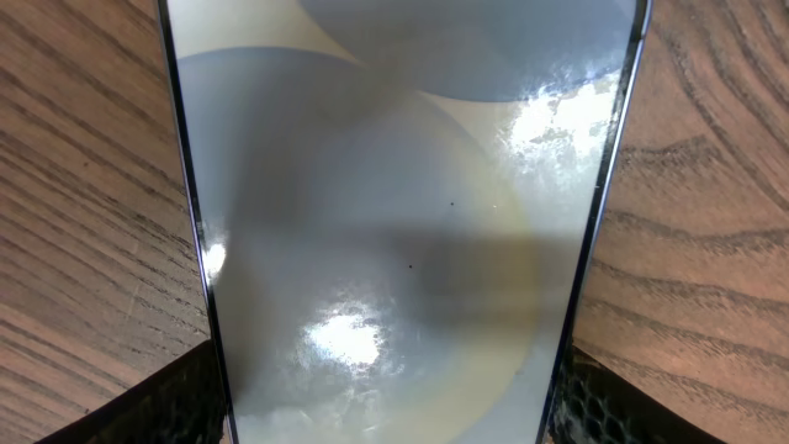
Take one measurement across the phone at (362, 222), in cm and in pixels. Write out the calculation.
Physical size ≈ 8.3 cm
Edge pixels: (194, 222), (598, 222)
Size in the image = 598 - 194 = 404 px
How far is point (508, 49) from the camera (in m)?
0.069
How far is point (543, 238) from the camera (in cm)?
8.2
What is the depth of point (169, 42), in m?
0.070
